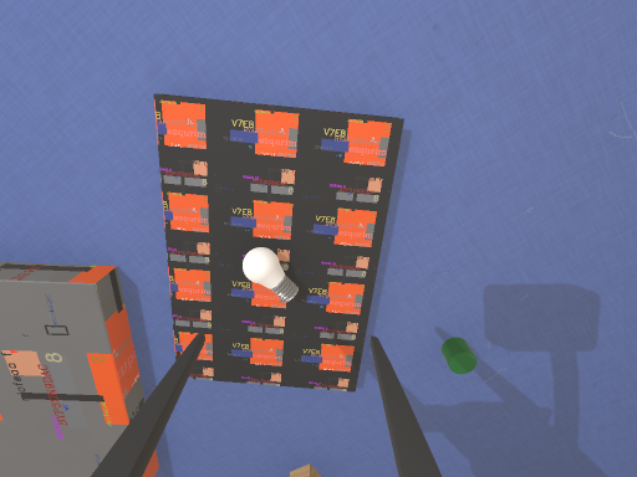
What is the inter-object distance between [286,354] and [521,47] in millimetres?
251

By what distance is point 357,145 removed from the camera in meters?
0.199

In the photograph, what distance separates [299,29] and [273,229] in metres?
0.117

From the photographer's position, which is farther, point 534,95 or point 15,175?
point 15,175

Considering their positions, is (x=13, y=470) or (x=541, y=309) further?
(x=13, y=470)

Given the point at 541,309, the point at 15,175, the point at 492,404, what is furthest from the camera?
the point at 492,404

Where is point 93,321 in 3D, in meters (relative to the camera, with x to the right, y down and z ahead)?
(-0.155, 0.057, 0.234)

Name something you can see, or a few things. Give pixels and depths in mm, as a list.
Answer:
- book (286, 209): 215 mm
- cap (458, 355): 252 mm
- box (64, 369): 251 mm
- bulb (269, 272): 208 mm

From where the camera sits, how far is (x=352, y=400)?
295 mm

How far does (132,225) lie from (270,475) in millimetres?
274

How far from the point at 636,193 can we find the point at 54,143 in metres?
0.378

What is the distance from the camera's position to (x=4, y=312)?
0.761 ft

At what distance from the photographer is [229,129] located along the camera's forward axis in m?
0.197

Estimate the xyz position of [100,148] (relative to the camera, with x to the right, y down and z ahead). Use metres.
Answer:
(-0.139, -0.058, 0.216)

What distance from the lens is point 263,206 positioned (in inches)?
8.44

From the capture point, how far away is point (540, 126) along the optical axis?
207mm

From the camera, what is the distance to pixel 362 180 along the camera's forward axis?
20.7cm

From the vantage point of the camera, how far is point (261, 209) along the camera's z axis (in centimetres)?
21.5
